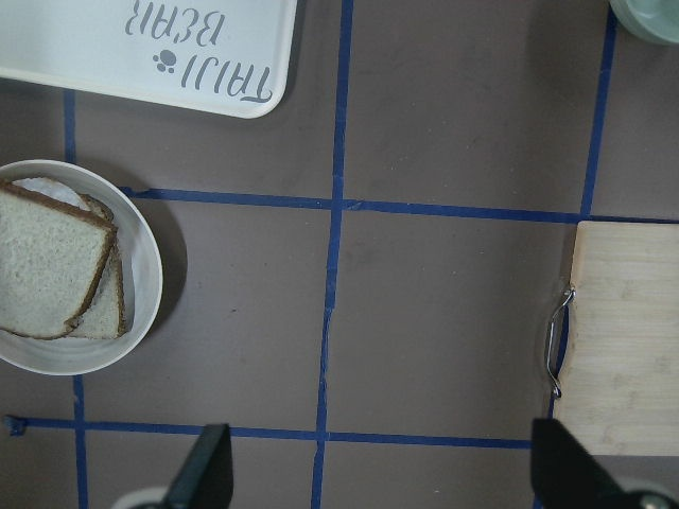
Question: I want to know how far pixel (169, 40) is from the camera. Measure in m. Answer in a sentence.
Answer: It's roughly 0.428 m from the lens.

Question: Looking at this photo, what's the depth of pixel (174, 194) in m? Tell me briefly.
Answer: 0.456 m, roughly.

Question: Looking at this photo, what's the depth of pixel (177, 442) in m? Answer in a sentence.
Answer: I'd estimate 0.503 m.

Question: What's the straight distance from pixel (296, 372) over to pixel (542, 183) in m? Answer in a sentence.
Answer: I'd say 0.298 m.

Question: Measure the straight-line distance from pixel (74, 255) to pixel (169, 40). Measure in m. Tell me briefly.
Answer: Looks like 0.202 m.

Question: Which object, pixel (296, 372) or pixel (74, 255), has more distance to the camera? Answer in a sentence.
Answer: My answer is pixel (296, 372).

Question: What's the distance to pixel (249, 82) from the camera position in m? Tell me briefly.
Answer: 0.436 m.

